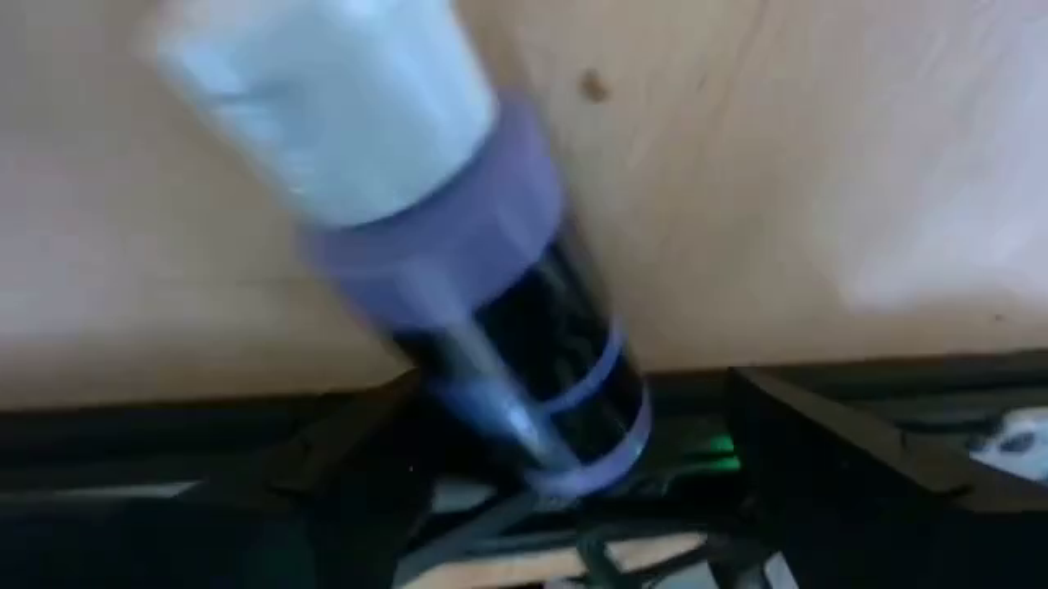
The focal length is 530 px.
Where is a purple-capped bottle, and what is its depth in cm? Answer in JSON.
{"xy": [442, 239], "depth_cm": 6.3}
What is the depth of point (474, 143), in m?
0.065
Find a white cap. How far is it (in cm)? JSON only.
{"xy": [339, 84], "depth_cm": 5.4}
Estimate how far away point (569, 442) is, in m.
0.088
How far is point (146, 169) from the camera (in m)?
0.078
